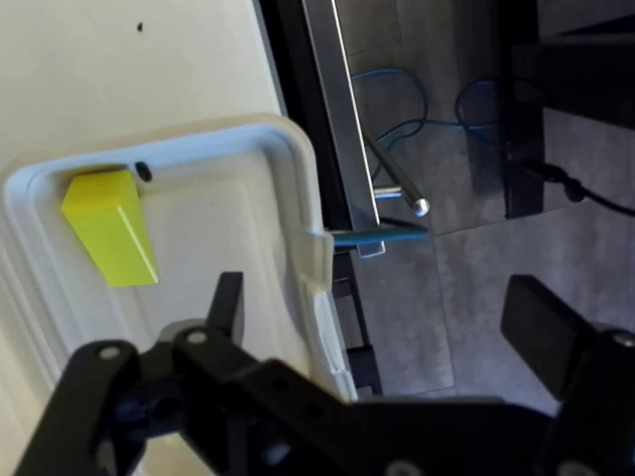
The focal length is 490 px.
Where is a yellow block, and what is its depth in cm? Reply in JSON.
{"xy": [102, 207], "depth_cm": 22.7}
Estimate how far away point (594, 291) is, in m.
1.252
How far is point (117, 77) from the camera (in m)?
0.252
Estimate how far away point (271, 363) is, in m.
0.097
